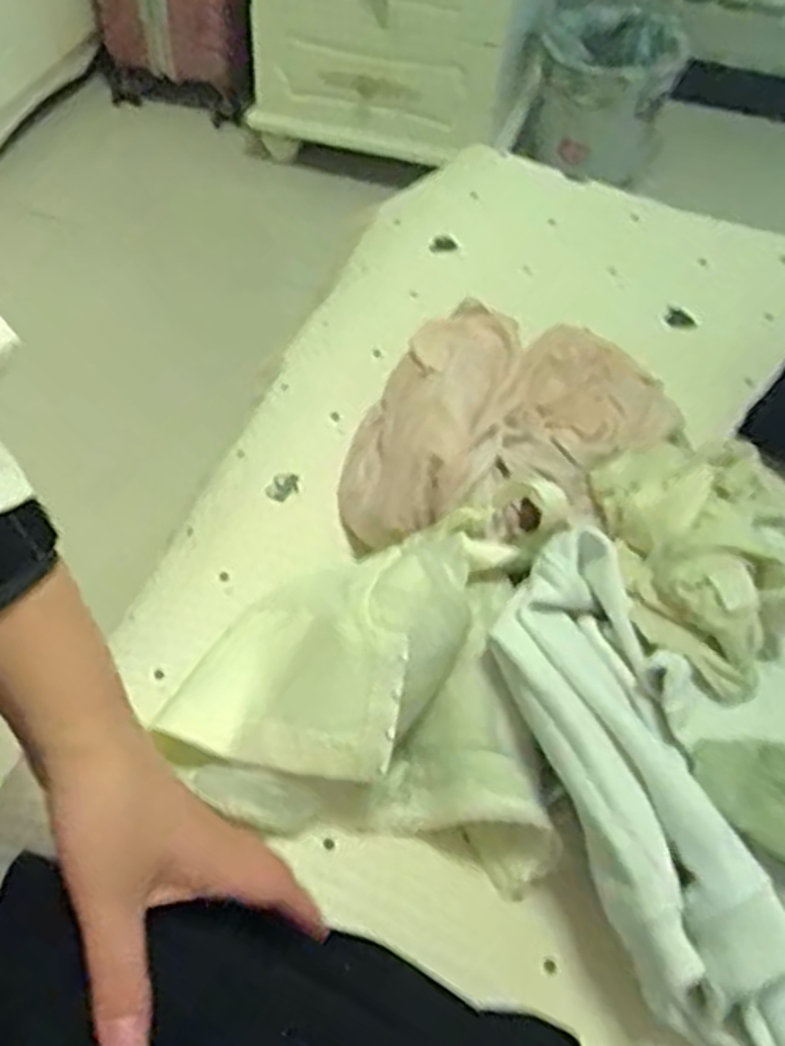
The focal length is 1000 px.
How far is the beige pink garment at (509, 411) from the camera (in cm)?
62.2
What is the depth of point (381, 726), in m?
0.456
